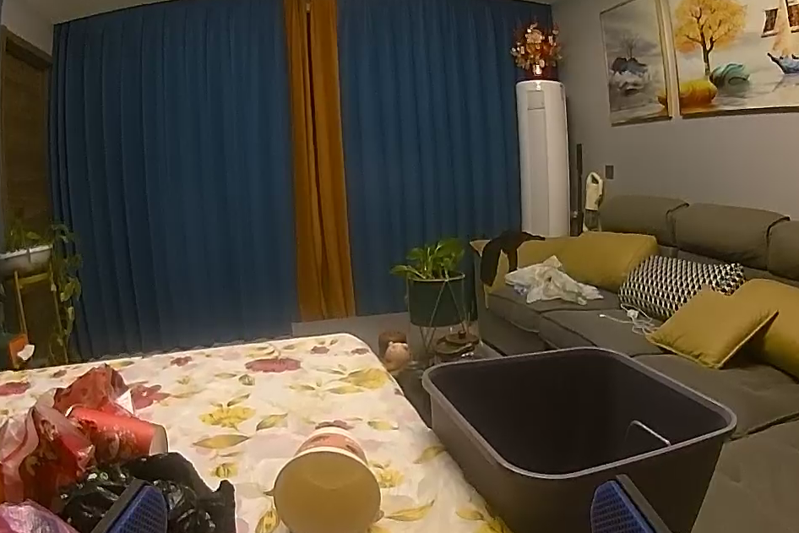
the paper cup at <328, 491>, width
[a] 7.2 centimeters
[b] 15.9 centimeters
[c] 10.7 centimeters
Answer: [a] 7.2 centimeters
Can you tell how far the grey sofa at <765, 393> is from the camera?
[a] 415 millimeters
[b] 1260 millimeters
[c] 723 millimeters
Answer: [b] 1260 millimeters
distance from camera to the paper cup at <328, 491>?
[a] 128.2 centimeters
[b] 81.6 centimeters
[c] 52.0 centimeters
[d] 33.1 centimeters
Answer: [d] 33.1 centimeters
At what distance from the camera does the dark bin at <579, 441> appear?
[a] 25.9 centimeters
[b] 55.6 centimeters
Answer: [b] 55.6 centimeters
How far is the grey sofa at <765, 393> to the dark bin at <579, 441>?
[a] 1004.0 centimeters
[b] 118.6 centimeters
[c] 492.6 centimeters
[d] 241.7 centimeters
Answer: [b] 118.6 centimeters
